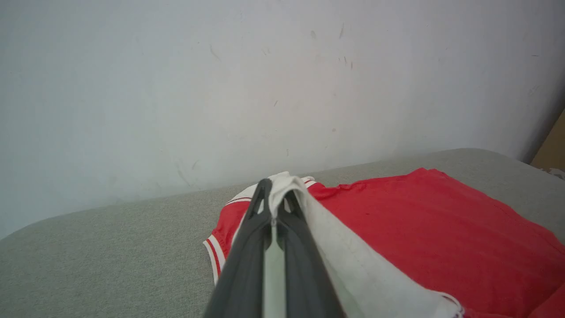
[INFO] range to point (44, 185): 45 cm
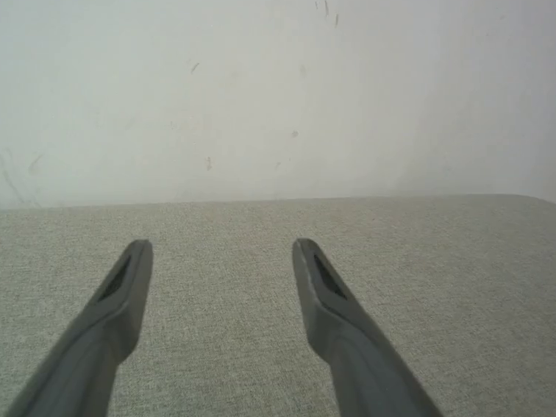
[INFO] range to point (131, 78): 42 cm
